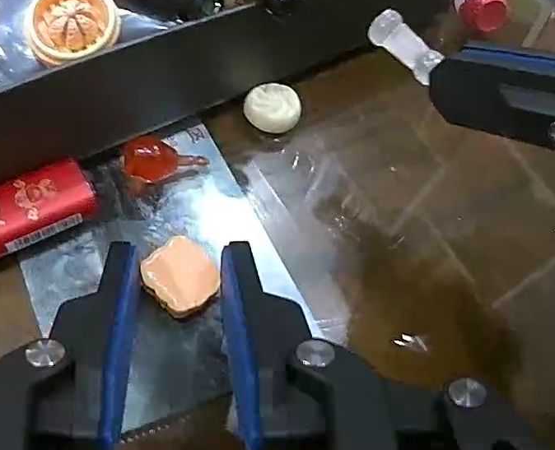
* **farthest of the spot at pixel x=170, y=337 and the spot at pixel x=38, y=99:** the spot at pixel x=170, y=337
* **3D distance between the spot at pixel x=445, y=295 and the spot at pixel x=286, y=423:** 94 mm
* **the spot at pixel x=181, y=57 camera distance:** 129 mm
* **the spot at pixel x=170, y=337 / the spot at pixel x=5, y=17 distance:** 97 mm
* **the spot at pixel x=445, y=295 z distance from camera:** 155 mm
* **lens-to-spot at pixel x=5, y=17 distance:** 111 mm
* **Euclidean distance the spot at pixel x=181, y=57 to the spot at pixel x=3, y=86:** 49 mm
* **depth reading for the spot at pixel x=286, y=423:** 76 mm
